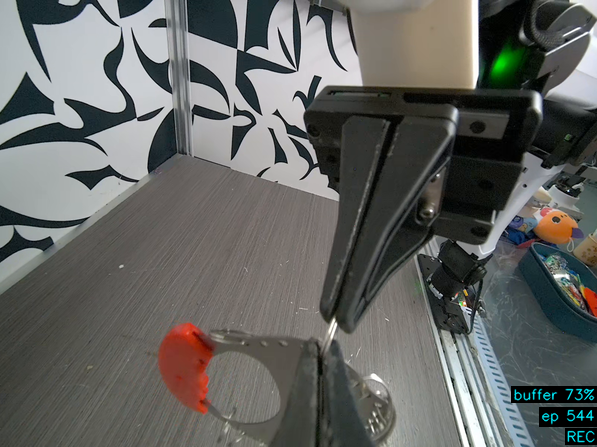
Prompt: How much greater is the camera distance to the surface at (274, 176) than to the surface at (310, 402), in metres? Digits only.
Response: 0.774

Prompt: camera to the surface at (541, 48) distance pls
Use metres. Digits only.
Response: 0.142

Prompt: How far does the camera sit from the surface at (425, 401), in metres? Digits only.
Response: 0.401

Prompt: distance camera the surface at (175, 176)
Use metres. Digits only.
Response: 0.694

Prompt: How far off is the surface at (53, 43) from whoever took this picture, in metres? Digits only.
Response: 0.413

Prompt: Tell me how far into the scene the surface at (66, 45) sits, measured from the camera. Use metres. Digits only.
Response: 0.432

